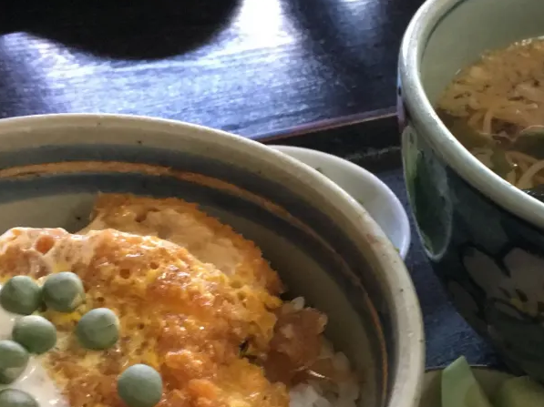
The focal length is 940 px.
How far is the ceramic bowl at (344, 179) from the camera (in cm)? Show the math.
Opposite edges: (270, 145), (406, 258)
Physical span ≈ 6.7 cm
Span in pixels = √((406 − 270)² + (258 − 145)²) = 177 px
Distance = focal length × physical span ÷ span in pixels = 940 × 6.7 ÷ 177 = 35.6 cm
